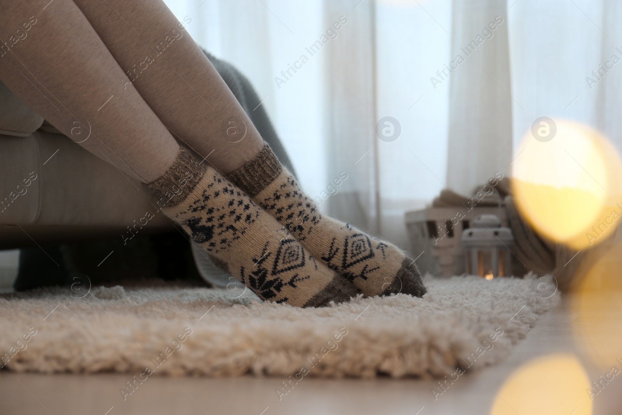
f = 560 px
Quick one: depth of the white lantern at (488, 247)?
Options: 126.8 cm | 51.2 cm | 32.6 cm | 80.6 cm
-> 126.8 cm
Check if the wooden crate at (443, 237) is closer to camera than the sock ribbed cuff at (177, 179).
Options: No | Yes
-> No
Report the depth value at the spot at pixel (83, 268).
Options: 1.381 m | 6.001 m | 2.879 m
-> 1.381 m
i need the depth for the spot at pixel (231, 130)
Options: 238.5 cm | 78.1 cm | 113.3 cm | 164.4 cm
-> 78.1 cm
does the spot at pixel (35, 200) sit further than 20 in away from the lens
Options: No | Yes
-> Yes
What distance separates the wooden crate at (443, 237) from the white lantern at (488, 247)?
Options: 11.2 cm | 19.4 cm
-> 11.2 cm
